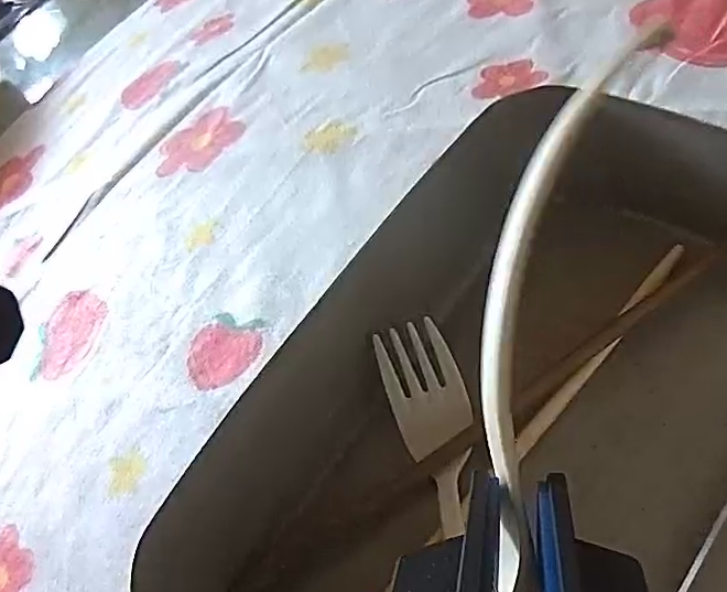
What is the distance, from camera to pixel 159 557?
0.166 meters

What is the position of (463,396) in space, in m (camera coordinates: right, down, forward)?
(0.030, 0.030, 0.201)

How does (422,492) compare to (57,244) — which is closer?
(422,492)

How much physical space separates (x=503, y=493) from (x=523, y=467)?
0.089m

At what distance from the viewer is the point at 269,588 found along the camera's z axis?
198mm

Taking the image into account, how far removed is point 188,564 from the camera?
17.5 centimetres

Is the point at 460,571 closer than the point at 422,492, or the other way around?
the point at 460,571

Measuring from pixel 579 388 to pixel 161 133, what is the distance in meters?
0.290

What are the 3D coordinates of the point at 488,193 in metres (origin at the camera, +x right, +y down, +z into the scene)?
(0.042, -0.035, 0.226)

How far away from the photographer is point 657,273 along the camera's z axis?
0.693 ft

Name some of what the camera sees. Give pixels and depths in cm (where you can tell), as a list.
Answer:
- white ladle (499, 346)
- pale fork (426, 412): 20.4 cm

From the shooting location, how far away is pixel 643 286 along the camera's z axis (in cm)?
21.1

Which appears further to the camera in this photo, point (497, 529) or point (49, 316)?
point (49, 316)

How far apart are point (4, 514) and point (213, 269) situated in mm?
146

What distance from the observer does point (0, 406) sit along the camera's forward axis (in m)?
0.301

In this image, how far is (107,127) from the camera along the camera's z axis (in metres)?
0.418

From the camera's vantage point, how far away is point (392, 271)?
0.206 metres

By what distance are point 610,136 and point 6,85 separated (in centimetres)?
58.3
